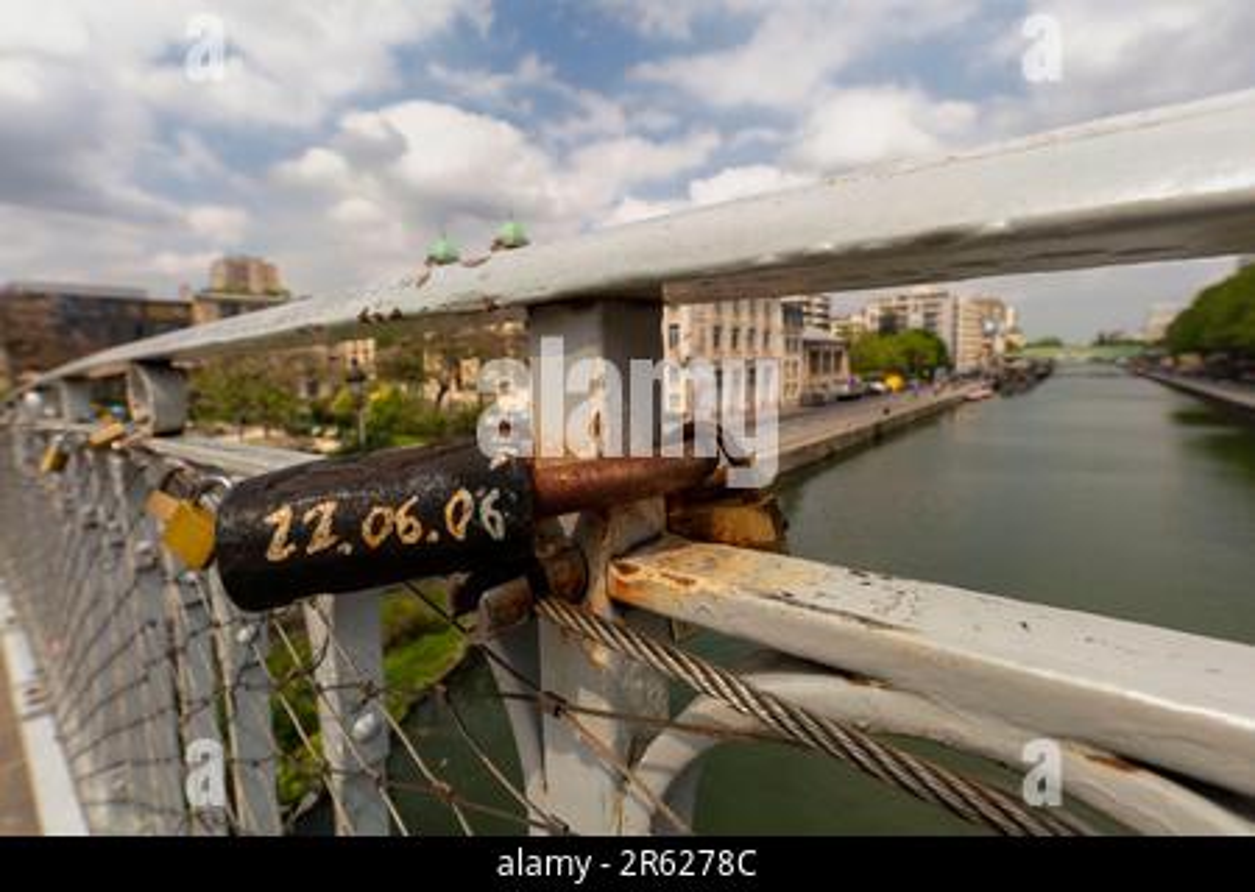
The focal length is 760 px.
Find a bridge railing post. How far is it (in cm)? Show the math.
Location: (598, 536)
Opposite edges: (592, 832), (598, 302)
Size in pixels = √((598 − 592)² + (832 − 302)²) = 530 px
Actual size ≈ 18.9 cm
Distance = focal length × actual size / size in pixels = 760 × 18.9 / 530 = 27.1 cm
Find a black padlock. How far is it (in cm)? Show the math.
Location: (416, 519)
Opposite edges: (216, 547), (712, 469)
Size in pixels = √((712 − 216)² + (547 − 469)²) = 502 px
Actual size ≈ 14.9 cm
Distance = focal length × actual size / size in pixels = 760 × 14.9 / 502 = 22.6 cm
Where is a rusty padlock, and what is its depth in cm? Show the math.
Location: (185, 528)
Opposite edges: (154, 491), (207, 564)
Size in pixels = √((207 − 154)² + (564 − 491)²) = 90 px
Actual size ≈ 4.2 cm
Distance = focal length × actual size / size in pixels = 760 × 4.2 / 90 = 35.5 cm
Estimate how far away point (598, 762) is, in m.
0.278
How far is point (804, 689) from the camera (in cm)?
21.9
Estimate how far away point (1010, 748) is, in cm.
19.2
